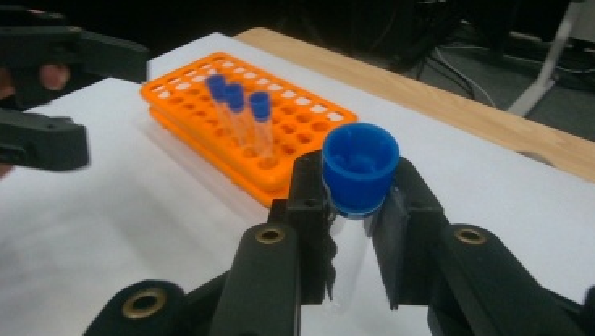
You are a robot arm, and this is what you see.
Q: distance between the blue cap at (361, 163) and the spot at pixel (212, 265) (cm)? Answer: ~23.9 cm
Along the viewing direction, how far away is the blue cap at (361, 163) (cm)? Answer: ~8.5 cm
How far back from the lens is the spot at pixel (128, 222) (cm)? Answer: ~33.6 cm
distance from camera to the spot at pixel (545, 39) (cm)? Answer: ~178.5 cm
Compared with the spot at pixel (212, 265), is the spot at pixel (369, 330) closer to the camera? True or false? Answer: true
